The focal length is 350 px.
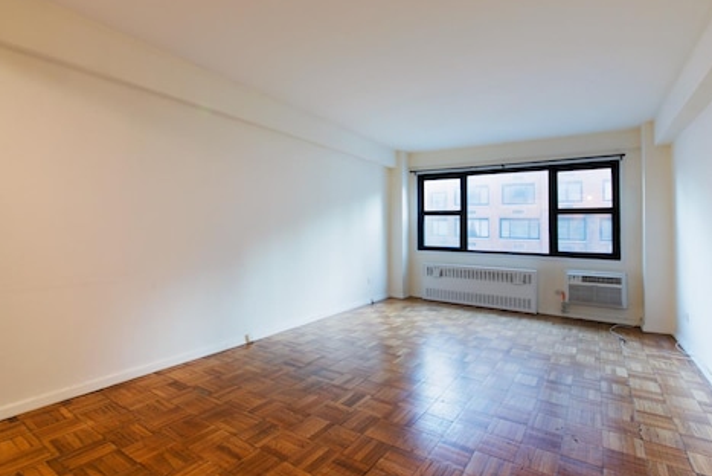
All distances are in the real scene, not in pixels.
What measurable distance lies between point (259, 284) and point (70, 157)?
1926 millimetres

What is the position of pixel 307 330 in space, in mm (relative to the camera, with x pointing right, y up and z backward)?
(-540, -1090, -4244)

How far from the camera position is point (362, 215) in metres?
5.47

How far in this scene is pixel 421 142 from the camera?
528 cm

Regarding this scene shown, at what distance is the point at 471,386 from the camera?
2.63m

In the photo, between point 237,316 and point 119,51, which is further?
point 237,316

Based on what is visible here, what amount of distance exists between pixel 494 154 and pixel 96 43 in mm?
4626

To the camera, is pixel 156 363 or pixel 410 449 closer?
pixel 410 449

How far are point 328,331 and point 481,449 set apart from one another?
8.14ft

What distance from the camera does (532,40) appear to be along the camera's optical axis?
2366 millimetres

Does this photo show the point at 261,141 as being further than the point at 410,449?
Yes

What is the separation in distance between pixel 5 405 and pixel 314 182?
3.24 metres

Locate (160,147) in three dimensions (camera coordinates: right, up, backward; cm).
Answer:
(-160, 76, -313)

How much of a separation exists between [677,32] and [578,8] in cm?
82

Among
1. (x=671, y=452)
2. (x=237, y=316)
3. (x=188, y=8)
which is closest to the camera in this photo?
(x=671, y=452)

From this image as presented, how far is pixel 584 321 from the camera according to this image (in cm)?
434

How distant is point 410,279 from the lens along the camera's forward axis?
6.09 meters

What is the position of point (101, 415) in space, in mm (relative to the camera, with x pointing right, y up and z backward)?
(-1607, -1139, -2445)

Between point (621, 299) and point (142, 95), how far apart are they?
5449 millimetres

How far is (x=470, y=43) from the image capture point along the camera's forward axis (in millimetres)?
2467

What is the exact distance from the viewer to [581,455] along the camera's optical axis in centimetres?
178

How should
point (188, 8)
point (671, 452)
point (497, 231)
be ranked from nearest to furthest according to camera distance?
point (671, 452) → point (188, 8) → point (497, 231)

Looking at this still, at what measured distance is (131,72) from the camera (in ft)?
9.25
